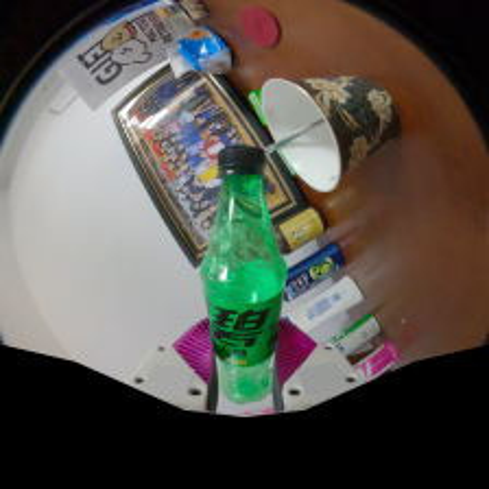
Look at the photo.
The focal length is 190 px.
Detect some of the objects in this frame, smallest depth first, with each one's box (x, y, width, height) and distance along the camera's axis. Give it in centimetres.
- floral paper cup: [262, 76, 137, 116]; 8.1 cm
- green and white tube: [330, 314, 50, 42]; 34.4 cm
- white cylindrical container: [288, 275, 74, 59]; 40.0 cm
- blue cylindrical container: [284, 242, 61, 59]; 40.7 cm
- framed group photo: [114, 65, 192, 201]; 42.9 cm

